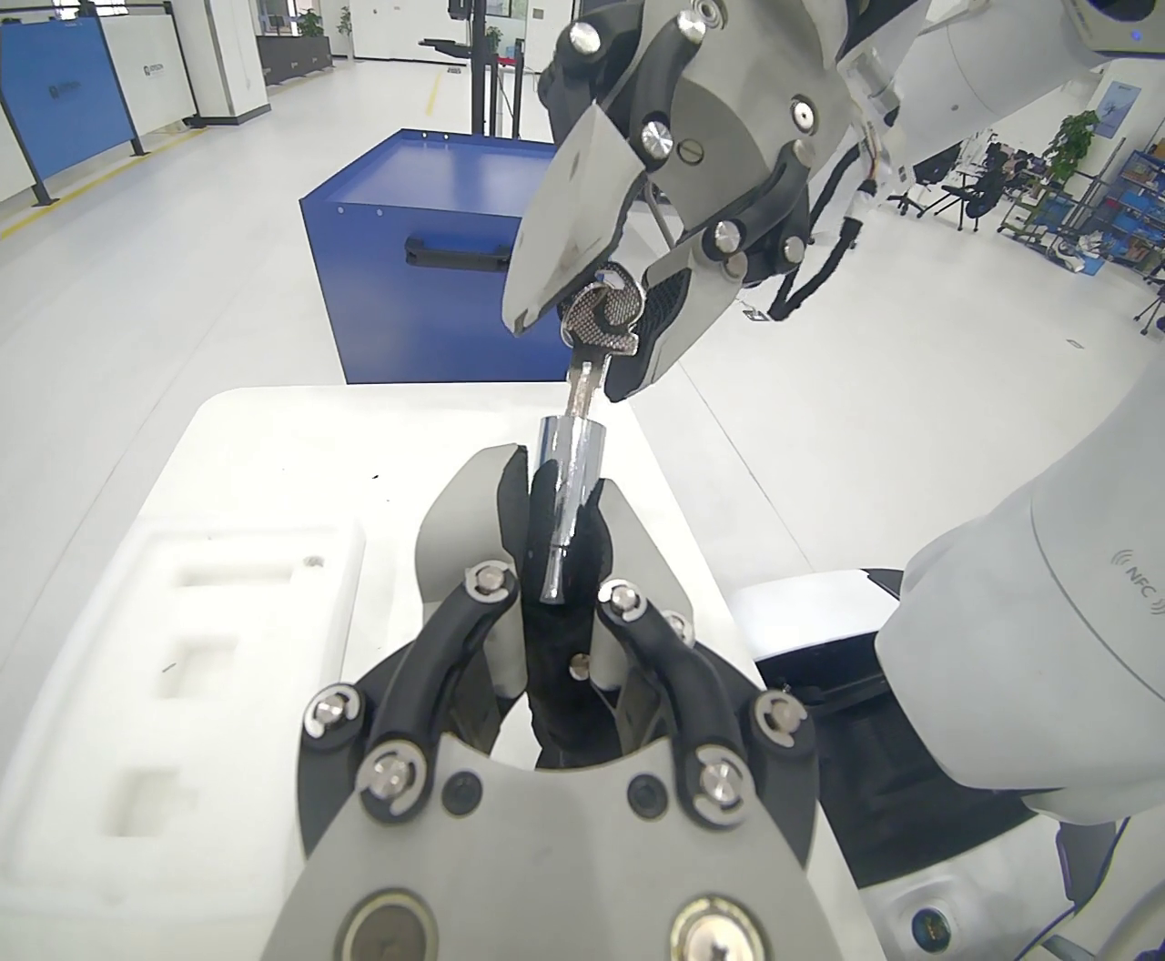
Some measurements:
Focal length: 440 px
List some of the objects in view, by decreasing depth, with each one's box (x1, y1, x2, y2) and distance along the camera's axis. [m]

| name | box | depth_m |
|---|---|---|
| green potted plant | [298, 9, 323, 37] | 4.912 |
| white partition panel | [101, 14, 197, 135] | 3.346 |
| blue metal cabinet | [300, 130, 569, 383] | 0.568 |
| white foam tray | [0, 519, 364, 961] | 0.252 |

